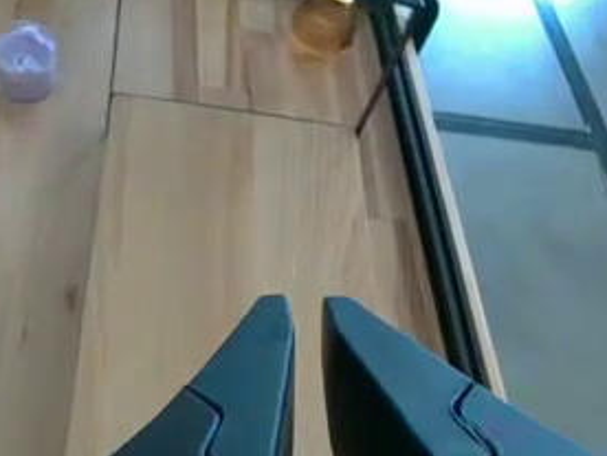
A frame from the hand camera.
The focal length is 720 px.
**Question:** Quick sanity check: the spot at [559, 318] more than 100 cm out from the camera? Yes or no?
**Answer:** yes

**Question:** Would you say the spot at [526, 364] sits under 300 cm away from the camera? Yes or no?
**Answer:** yes

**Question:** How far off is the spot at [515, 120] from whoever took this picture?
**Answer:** about 207.3 cm

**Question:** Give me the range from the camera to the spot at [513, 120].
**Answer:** about 207.0 cm

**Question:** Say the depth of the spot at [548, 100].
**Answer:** about 216.5 cm

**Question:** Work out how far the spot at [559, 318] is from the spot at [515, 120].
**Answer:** about 63.4 cm

